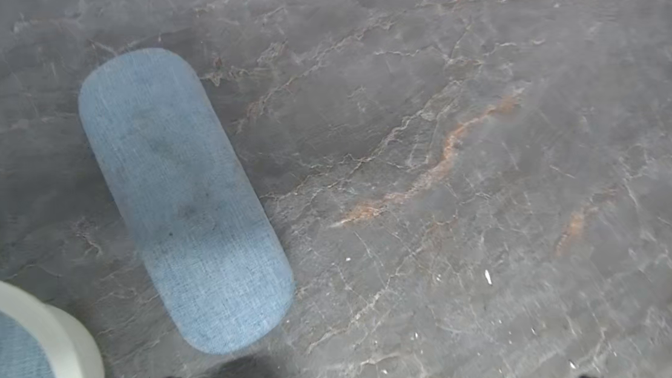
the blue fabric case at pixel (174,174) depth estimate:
21 cm.
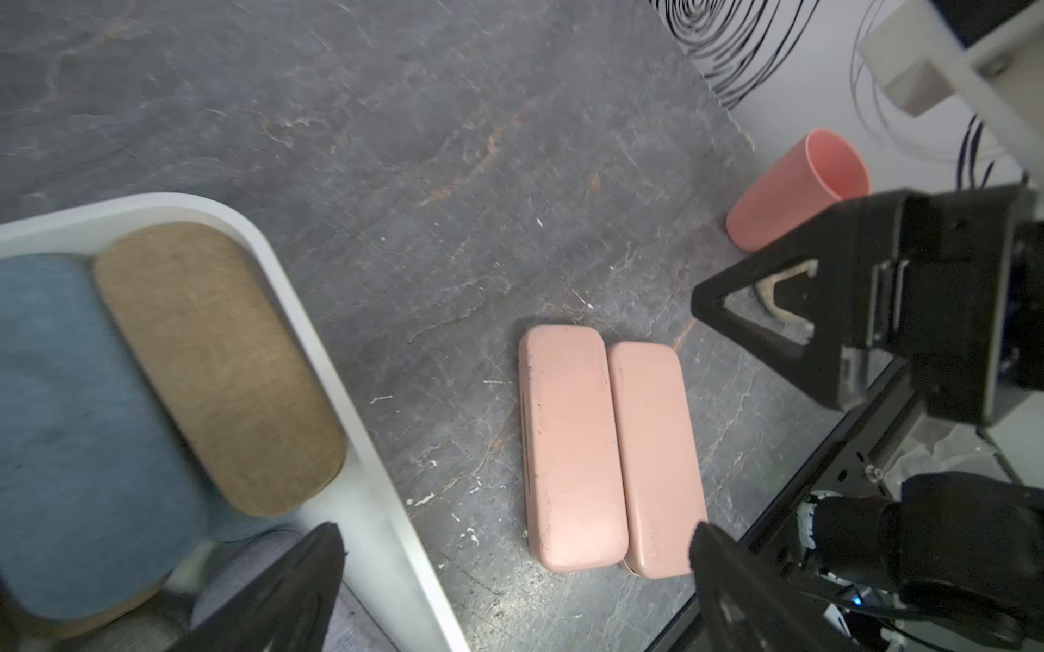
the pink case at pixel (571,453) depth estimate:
26 cm.
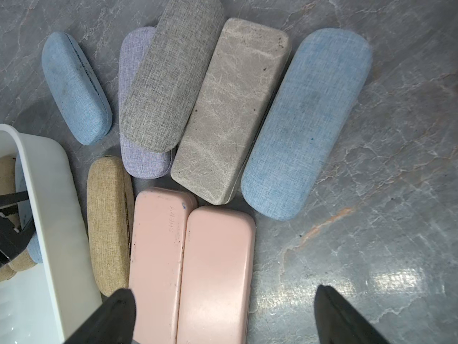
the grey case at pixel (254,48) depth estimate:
22 cm.
